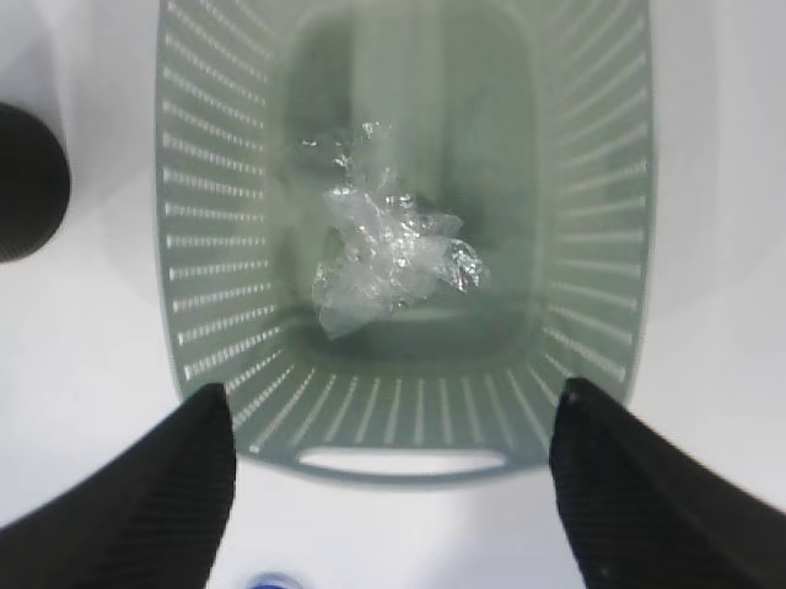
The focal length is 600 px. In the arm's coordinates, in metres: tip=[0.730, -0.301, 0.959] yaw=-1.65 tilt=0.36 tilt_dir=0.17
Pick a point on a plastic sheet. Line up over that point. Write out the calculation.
Plastic sheet: at (387, 258)
Where the gripper would land: (414, 298)
Offset right in the picture: about -0.013 m
Offset up in the picture: about 0.019 m
Picture right, in the arm's axes = (cos(yaw), sin(yaw)) = (cos(-1.65), sin(-1.65)) = (-0.079, -0.997)
Picture up, in the arm's axes = (-sin(yaw), cos(yaw)) = (0.997, -0.079)
Move = offset right * picture right + offset up * picture up = -0.013 * (-0.079, -0.997) + 0.019 * (0.997, -0.079) = (0.020, 0.011) m
New position = tip + move = (0.730, -0.301) + (0.020, 0.011) = (0.750, -0.290) m
Distance to move = sqrt(0.020^2 + 0.011^2) = 0.023 m
Lined up before moving (within 0.02 m)? 0.023 >= 0.02, so no
